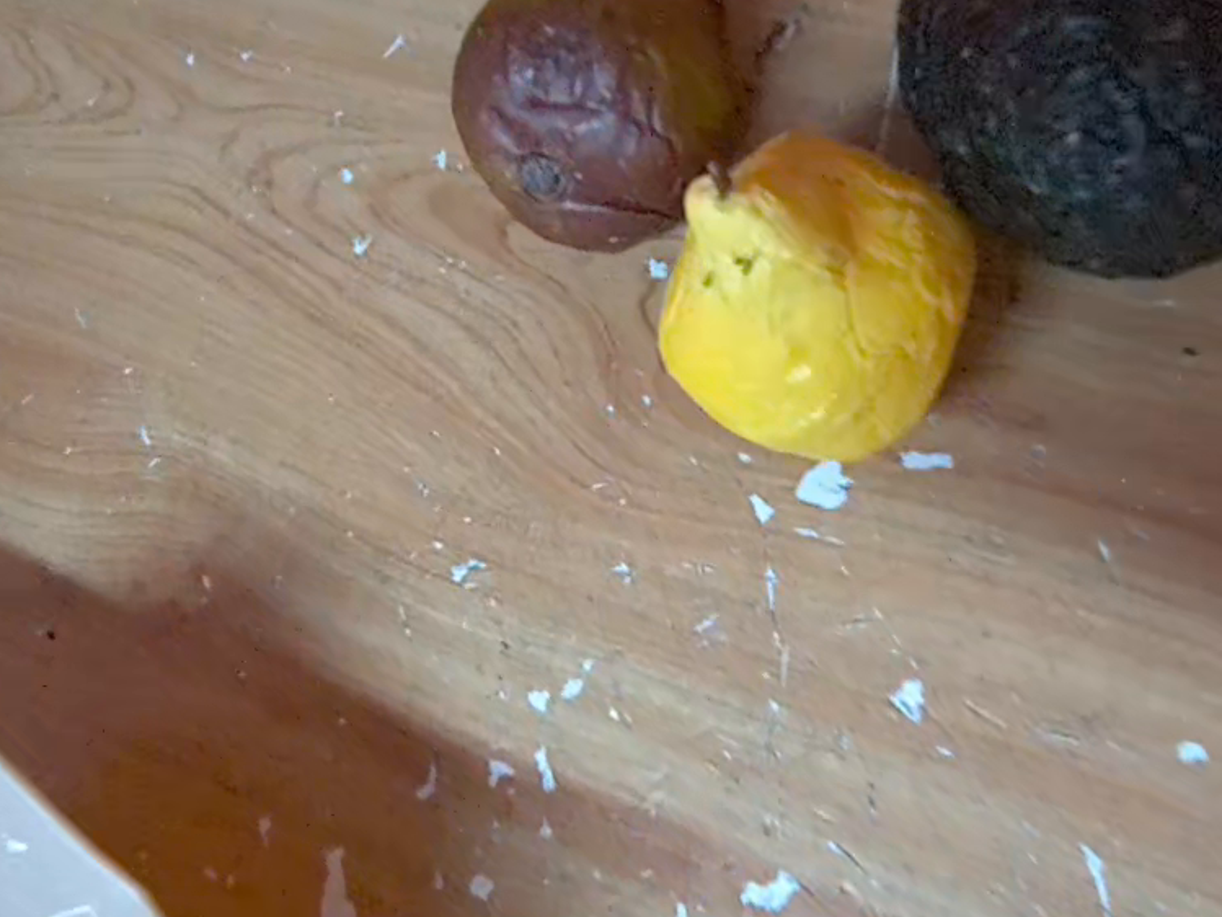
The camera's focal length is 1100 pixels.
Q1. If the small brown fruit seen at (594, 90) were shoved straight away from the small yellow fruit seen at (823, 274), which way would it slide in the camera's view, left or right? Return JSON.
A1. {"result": "left"}

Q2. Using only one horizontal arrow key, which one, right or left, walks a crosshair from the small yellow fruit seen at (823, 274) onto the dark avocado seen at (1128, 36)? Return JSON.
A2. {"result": "right"}

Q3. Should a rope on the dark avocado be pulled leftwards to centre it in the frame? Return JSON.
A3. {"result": "yes"}

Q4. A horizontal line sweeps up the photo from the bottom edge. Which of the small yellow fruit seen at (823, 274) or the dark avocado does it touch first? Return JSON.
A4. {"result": "the small yellow fruit"}

